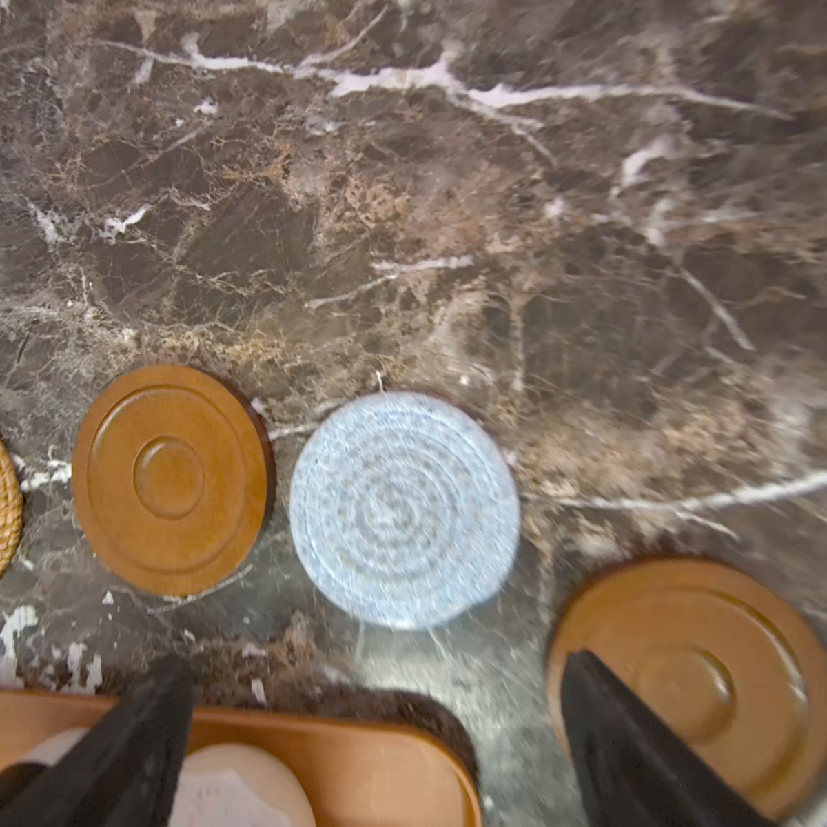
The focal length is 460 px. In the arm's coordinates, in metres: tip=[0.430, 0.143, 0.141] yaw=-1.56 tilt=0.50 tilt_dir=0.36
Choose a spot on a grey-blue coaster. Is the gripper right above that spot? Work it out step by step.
Grey-blue coaster: pixel (402, 486)
Going straight down, the gripper lands at: (421, 532)
Error right in the image ≈ -0.009 m
Error up in the image ≈ 0.019 m
Image right, in the arm's axes = (cos(yaw), sin(yaw)) = (cos(-1.56), sin(-1.56)) = (0.011, -1.000)
Image up, in the arm's axes = (-sin(yaw), cos(yaw)) = (1.000, 0.011)
Move = error right · image right + error up · image up = -0.009 · (0.011, -1.000) + 0.019 · (1.000, 0.011) = (0.019, 0.009) m
Target = tip + move = (0.430, 0.143) + (0.019, 0.009) = (0.449, 0.152) m
Distance to move = √(0.019² + 0.009²) = 0.021 m
Lined up (within 0.02 m)? 0.021 ≥ 0.02, so no
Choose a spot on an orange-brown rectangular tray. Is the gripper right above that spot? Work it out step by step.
Orange-brown rectangular tray: pixel (380, 777)
Going straight down, the gripper lands at: (421, 532)
Error right in the image ≈ -0.019 m
Error up in the image ≈ -0.114 m
Image right, in the arm's axes = (cos(yaw), sin(yaw)) = (cos(-1.56), sin(-1.56)) = (0.011, -1.000)
Image up, in the arm's axes = (-sin(yaw), cos(yaw)) = (1.000, 0.011)
Move = error right · image right + error up · image up = -0.019 · (0.011, -1.000) + (-0.114) · (1.000, 0.011) = (-0.114, 0.018) m
Target = tip + move = (0.430, 0.143) + (-0.114, 0.018) = (0.316, 0.161) m
Distance to move = √((-0.114)² + 0.018²) = 0.115 m
Lined up (within 0.02 m)? 0.115 ≥ 0.02, so no
